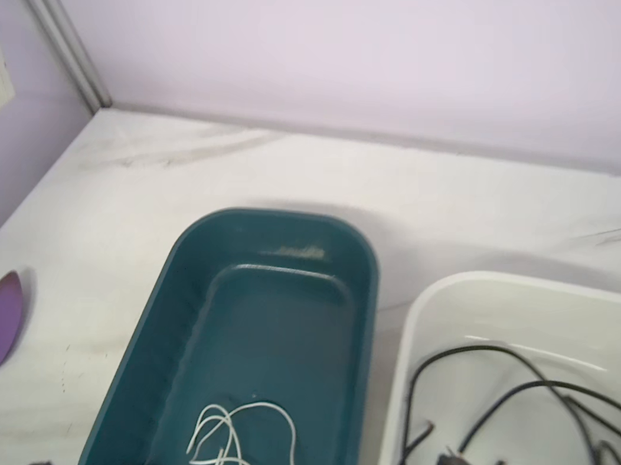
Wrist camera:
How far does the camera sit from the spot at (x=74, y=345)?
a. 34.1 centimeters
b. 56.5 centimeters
a
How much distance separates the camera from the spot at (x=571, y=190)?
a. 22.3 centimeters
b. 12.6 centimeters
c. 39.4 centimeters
c
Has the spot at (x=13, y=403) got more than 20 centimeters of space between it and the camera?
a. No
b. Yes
b
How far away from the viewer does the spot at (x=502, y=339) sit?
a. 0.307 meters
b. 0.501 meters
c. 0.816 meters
a
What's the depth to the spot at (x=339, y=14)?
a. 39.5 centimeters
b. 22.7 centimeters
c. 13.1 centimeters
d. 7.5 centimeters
a
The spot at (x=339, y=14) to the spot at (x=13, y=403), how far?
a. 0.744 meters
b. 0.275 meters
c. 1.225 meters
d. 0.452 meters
d
